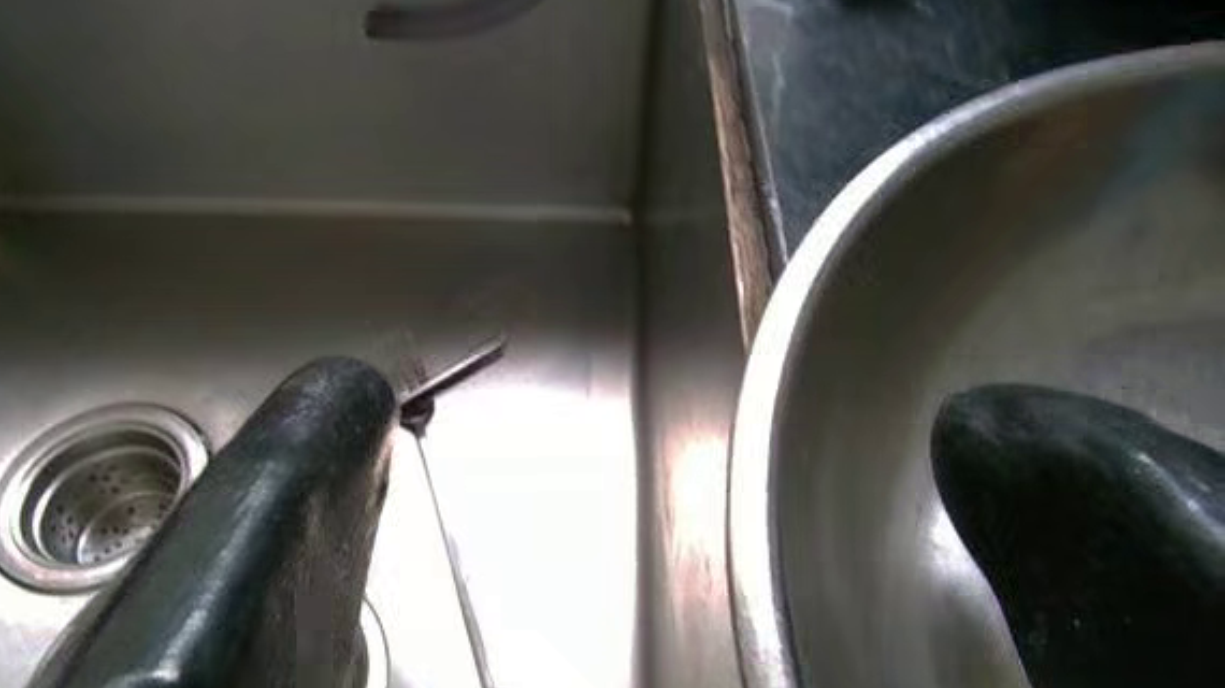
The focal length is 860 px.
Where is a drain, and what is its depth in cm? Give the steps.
Pixel: (95, 484)
Edge pixels: (16, 580), (155, 407)
Size in pixels = sqrt((155 - 16)^2 + (580 - 407)^2) = 222 px
Real size ≈ 10.0 cm
Depth = focal length * real size / size in pixels = 860 * 10.0 / 222 = 38.7 cm
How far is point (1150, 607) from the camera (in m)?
0.07
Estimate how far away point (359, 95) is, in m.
0.47
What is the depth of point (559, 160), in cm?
48.8
